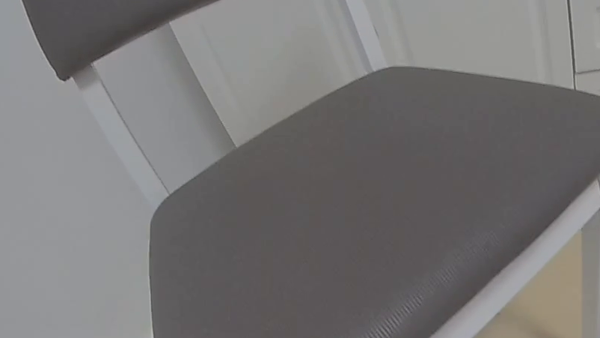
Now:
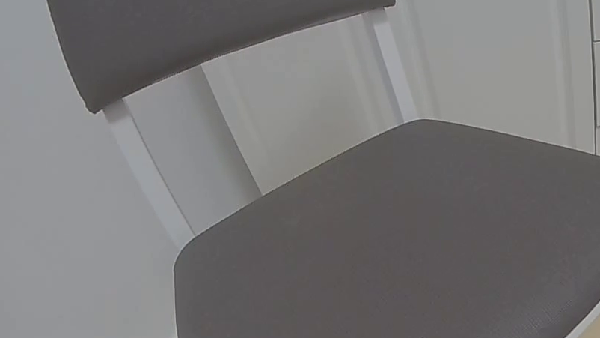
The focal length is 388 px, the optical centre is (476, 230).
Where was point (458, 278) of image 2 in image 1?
[409, 205]
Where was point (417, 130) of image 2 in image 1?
[385, 76]
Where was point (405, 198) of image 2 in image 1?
[366, 138]
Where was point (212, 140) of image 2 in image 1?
[193, 110]
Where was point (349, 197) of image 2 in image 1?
[312, 142]
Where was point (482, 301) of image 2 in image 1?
[430, 224]
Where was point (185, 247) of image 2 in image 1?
[159, 206]
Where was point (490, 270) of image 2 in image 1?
[441, 195]
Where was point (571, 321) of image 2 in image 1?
[520, 242]
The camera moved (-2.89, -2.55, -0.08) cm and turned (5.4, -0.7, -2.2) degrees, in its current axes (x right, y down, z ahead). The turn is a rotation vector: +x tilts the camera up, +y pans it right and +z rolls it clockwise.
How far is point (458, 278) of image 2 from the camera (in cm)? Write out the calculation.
Match in image 1: (409, 205)
Lens distortion: small
Corrected for the turn = (409, 205) rotated by (-5.4, 0.7, 2.2) degrees = (414, 239)
Disparity in x = 414 - 458 = -44 px
Pixels from centre = 414 - 476 = -62 px
Depth = (focal length * move right - pixels from centre * move ahead) / disparity = (388 * (-2.89) - (-62) * (-0.08)) / (-44) = (-1121.32 - 4.96) / (-44) = -1126.28 / (-44) = 25.6 cm
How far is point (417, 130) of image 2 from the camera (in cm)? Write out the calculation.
Match in image 1: (385, 76)
Lens distortion: too large to triangulate
Depth by eye ~ 47.9 cm
